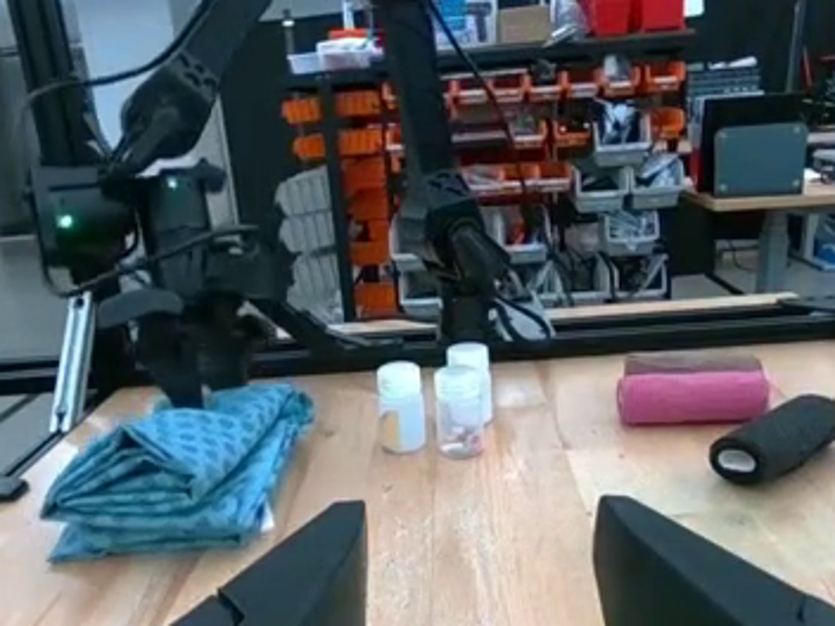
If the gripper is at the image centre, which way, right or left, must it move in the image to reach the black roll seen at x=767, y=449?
Right

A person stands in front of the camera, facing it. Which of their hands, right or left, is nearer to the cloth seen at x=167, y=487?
Right

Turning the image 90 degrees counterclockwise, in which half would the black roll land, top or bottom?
Top

